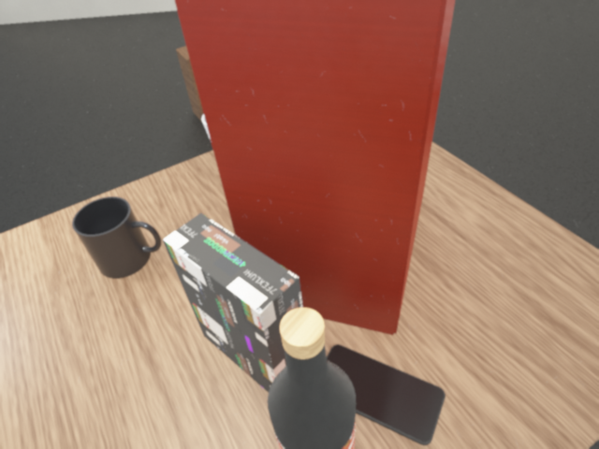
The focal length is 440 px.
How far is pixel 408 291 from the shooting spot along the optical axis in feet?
2.22

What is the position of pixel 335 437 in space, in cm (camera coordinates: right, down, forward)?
(2.9, 17.1, 35.7)

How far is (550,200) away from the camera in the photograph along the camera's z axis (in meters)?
1.68

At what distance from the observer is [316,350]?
299 millimetres

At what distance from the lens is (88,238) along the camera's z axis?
0.67 metres

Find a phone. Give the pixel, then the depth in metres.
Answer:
[391,395], 0.557 metres

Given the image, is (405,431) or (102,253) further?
(102,253)

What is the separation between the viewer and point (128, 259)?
718 mm

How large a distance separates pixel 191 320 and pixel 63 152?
1.86 metres

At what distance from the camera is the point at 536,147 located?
191.5 centimetres

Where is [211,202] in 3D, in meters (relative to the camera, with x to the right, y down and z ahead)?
(-0.170, -0.042, 0.855)

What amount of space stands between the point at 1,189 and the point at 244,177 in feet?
6.44

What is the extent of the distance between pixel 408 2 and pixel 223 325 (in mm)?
396

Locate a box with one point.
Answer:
(235, 295)

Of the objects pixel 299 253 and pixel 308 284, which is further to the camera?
pixel 308 284

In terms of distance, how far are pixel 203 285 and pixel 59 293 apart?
368mm

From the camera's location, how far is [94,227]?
0.74 m

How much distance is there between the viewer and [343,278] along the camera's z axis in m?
0.57

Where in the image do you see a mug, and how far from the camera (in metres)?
(118,243), 0.689 metres

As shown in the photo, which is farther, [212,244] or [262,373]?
[262,373]

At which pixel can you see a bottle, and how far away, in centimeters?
[310,390], 33.4 centimeters
